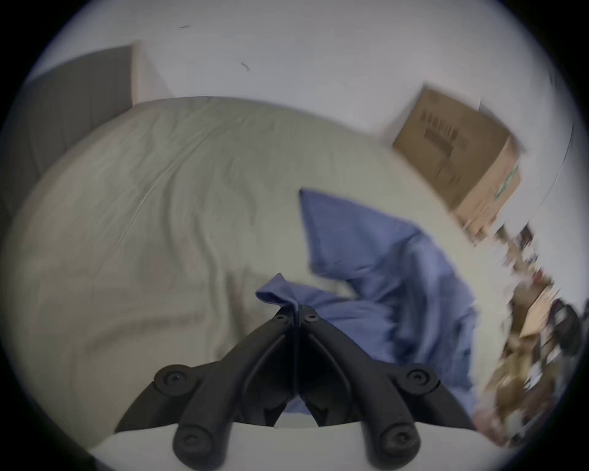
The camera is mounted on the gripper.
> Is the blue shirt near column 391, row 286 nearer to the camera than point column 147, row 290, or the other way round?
Point column 147, row 290 is closer to the camera.
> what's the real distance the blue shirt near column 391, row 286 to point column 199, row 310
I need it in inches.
Straight line: 8.2 inches.
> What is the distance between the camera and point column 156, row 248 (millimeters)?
Close to 137 millimeters.
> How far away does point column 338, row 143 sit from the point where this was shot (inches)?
It's roughly 21.1 inches from the lens.
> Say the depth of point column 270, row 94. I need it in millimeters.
Estimated at 647 millimeters.
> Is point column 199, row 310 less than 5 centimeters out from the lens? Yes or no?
No.
